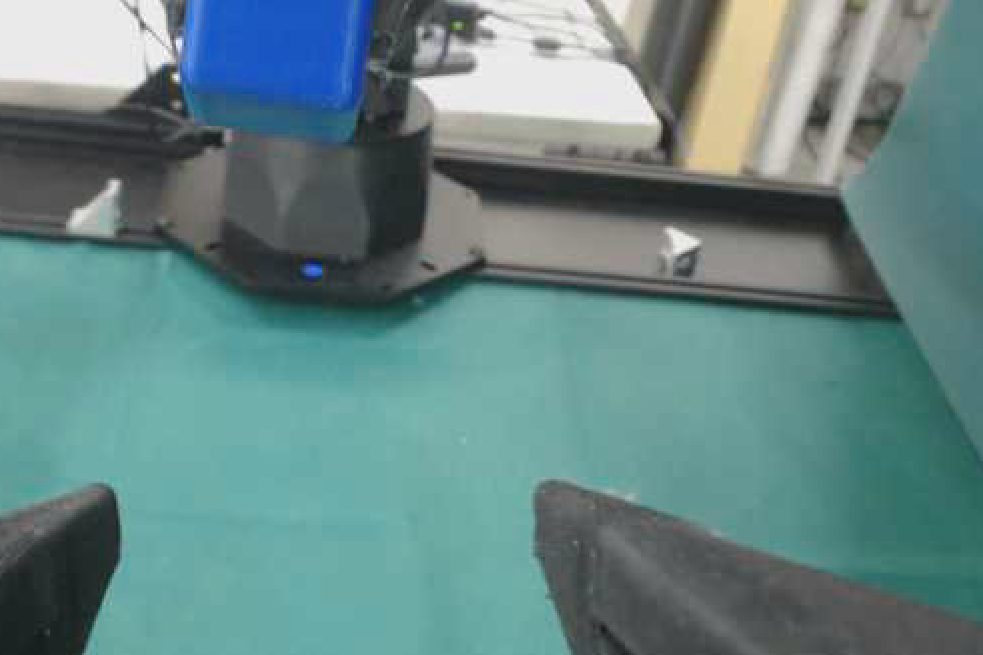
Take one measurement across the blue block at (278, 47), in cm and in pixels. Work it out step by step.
Physical size ≈ 3.9 cm
Endpoints: (185, 40), (366, 55)
Size in pixels = √((366 − 185)² + (55 − 40)²) = 182 px
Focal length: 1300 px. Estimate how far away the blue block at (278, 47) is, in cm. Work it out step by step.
Distance from the camera = focal length × physical size ÷ size in pixels = 1300 × 3.9 ÷ 182 = 27.9 cm
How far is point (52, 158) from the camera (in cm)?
82.9
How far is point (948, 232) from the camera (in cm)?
72.8
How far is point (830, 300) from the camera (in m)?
0.77
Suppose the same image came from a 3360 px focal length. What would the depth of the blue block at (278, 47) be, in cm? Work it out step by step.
Distance from the camera = focal length × physical size ÷ size in pixels = 3360 × 3.9 ÷ 182 = 72.0 cm
